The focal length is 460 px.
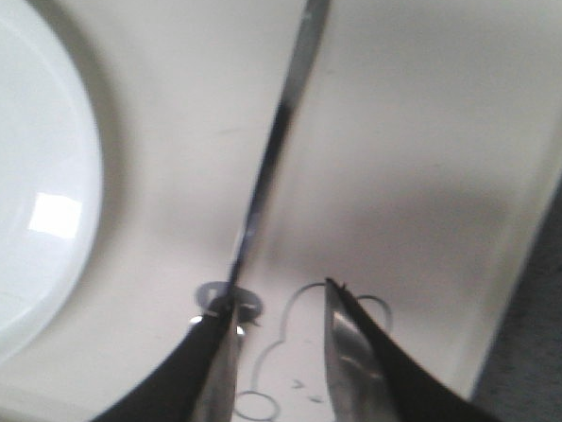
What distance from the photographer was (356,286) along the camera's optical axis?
0.208 meters

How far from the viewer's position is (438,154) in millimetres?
200

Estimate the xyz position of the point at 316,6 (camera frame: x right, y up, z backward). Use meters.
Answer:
(0.015, 0.085, -0.192)

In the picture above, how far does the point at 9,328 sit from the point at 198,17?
15.6cm

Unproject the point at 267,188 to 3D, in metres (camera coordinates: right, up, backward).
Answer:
(-0.006, 0.010, -0.203)

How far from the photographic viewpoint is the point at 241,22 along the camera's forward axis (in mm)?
194

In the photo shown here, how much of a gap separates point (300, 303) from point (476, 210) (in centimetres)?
8.6

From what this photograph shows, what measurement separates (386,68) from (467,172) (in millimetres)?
56

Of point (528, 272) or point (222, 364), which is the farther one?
point (528, 272)

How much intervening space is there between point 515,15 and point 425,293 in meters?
0.122

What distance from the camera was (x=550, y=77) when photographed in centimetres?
19.5

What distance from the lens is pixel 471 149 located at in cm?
19.9

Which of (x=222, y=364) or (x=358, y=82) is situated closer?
(x=222, y=364)

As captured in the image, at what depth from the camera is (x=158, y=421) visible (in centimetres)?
6.6

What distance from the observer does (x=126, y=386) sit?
0.215m

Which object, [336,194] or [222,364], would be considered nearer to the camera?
[222,364]

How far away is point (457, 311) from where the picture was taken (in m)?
0.209

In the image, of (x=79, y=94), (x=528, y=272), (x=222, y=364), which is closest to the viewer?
(x=222, y=364)

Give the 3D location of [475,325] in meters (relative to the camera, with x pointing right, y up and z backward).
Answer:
(0.085, -0.050, -0.207)

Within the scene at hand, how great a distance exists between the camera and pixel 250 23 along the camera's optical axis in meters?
0.194

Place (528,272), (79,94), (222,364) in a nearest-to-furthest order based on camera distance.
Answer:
(222,364) → (79,94) → (528,272)

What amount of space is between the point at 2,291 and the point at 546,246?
24.0 centimetres

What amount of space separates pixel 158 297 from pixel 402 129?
0.130 m
